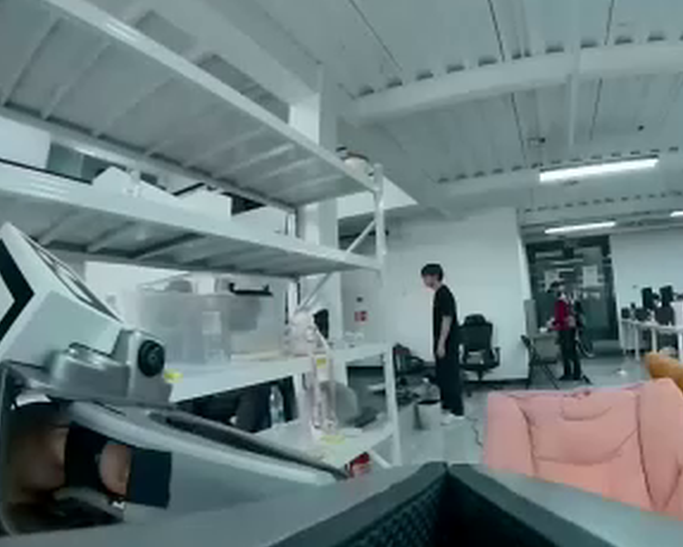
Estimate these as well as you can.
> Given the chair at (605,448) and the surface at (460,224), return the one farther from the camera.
surface at (460,224)
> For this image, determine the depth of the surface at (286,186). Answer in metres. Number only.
1.90
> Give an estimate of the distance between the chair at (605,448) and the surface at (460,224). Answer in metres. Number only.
4.54
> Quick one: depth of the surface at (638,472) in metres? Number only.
0.71
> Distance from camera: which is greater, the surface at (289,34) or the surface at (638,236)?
surface at (638,236)
